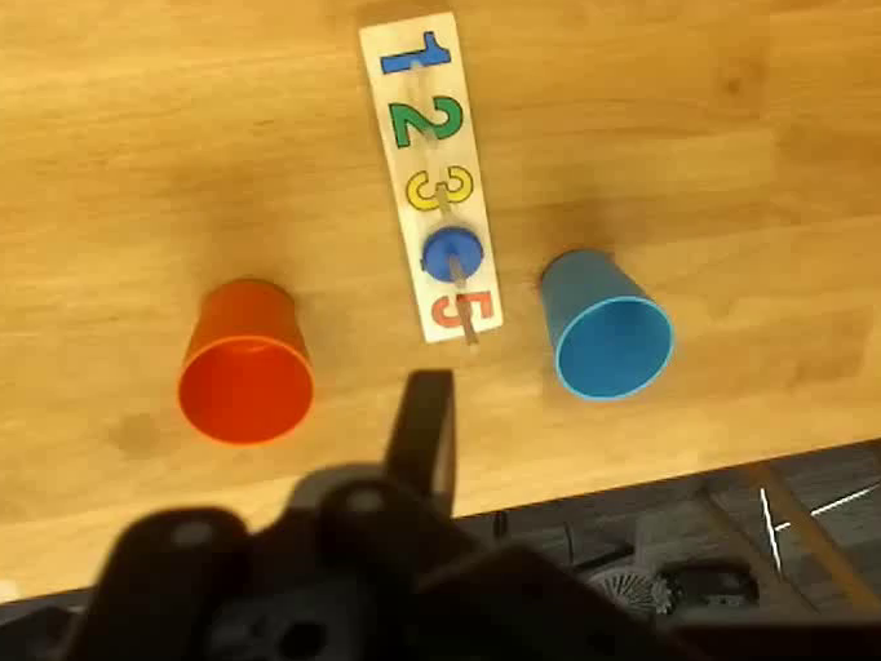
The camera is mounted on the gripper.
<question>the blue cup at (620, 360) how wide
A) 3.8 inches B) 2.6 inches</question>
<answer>A) 3.8 inches</answer>
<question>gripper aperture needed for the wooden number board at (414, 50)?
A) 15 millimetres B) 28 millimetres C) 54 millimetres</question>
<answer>C) 54 millimetres</answer>
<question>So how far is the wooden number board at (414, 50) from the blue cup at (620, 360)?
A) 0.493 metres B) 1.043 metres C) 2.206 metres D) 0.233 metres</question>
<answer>D) 0.233 metres</answer>
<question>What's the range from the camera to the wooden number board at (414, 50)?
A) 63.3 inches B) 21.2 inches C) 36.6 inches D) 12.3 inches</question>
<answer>B) 21.2 inches</answer>
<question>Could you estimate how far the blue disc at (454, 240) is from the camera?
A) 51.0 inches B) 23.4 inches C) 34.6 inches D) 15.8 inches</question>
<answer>B) 23.4 inches</answer>
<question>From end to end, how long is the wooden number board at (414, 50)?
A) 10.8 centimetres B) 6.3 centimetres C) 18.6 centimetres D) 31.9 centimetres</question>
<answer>C) 18.6 centimetres</answer>
